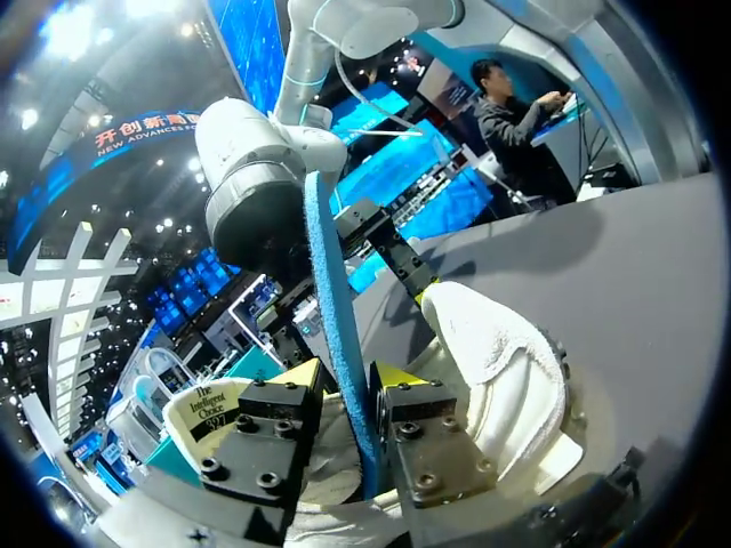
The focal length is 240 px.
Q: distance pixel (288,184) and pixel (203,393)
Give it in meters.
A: 0.125
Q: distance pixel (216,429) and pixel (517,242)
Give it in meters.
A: 0.396
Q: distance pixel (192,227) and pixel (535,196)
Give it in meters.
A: 7.118
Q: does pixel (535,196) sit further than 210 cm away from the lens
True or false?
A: false
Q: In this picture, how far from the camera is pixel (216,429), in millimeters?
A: 97
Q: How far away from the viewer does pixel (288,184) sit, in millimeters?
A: 124
